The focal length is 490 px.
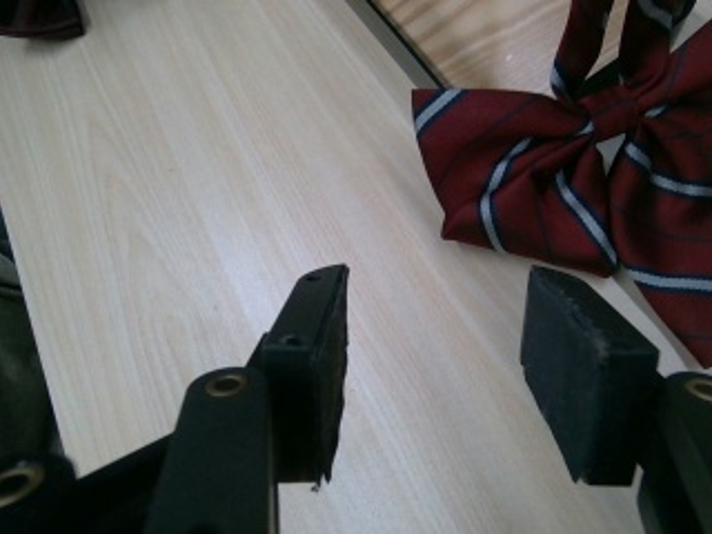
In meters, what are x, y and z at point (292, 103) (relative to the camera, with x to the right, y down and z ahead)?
(-0.031, -0.082, 0.246)

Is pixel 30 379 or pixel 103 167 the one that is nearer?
pixel 103 167

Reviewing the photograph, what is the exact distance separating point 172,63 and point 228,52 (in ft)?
0.12

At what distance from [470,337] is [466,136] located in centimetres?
7.7

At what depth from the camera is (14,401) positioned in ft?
1.00

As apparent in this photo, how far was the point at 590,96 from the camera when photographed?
0.16 meters

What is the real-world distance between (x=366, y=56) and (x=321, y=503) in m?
0.20

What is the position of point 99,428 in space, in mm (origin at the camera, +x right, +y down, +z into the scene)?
(-117, 74, 229)

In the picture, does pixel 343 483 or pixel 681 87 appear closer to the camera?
pixel 681 87

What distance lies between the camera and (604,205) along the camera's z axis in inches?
6.70

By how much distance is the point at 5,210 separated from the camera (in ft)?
0.94

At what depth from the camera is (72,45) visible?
1.017 ft

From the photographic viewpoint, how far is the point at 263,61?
25.9 centimetres

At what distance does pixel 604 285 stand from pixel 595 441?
0.407 feet

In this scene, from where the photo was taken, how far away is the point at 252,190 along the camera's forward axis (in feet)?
0.79

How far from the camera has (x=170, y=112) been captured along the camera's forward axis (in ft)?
0.89

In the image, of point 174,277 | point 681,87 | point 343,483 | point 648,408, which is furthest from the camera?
point 174,277
